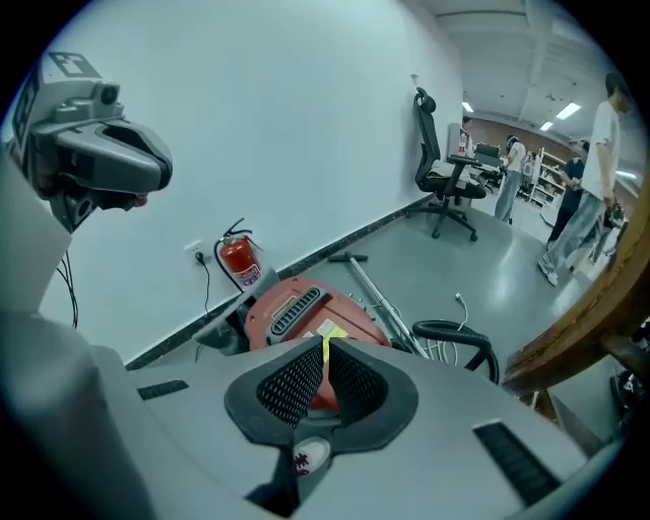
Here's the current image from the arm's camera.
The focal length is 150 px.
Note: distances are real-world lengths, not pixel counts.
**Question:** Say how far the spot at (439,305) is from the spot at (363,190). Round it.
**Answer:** I'd say 33 inches.

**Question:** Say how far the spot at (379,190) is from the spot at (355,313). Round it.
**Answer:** I'd say 42 inches.

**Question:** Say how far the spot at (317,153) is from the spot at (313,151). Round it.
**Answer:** I'd say 1 inch.

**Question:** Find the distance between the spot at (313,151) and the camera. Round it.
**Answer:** The camera is 26 inches from the spot at (313,151).

